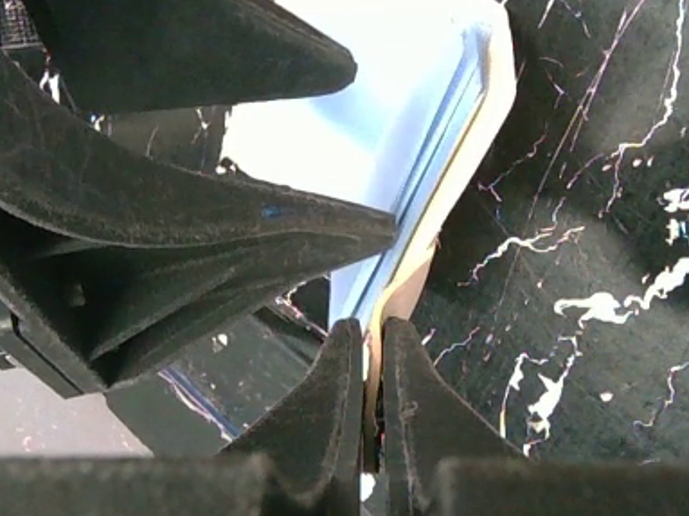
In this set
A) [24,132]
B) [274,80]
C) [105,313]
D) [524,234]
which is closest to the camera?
[24,132]

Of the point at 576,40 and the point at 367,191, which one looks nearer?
the point at 576,40

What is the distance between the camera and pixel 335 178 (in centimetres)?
25.7

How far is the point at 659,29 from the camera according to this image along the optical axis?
18.7 centimetres

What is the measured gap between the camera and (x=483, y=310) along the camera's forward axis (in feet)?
0.794

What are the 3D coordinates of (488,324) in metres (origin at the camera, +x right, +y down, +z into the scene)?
(0.050, 0.023, 0.242)

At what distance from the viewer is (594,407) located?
226 mm

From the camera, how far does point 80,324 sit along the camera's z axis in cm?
14.6

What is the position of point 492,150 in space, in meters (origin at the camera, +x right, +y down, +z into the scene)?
(0.048, -0.035, 0.225)

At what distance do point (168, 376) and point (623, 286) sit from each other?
23.5 cm

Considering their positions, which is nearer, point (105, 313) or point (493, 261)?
point (105, 313)

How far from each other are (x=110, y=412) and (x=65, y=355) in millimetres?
276

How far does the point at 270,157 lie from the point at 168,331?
0.411 feet

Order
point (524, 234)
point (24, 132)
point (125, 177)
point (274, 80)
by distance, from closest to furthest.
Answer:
point (24, 132)
point (125, 177)
point (274, 80)
point (524, 234)

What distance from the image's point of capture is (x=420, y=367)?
0.112 meters

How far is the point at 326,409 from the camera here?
9.4 centimetres

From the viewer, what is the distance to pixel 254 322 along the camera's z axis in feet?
1.040

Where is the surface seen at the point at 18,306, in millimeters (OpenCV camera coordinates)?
(-53, 8, 118)

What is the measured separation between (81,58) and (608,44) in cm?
14.2

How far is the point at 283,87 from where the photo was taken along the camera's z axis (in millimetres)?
199

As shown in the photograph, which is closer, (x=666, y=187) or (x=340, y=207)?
(x=340, y=207)

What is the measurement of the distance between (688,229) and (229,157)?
180 millimetres

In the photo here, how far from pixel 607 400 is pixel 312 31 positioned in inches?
5.73
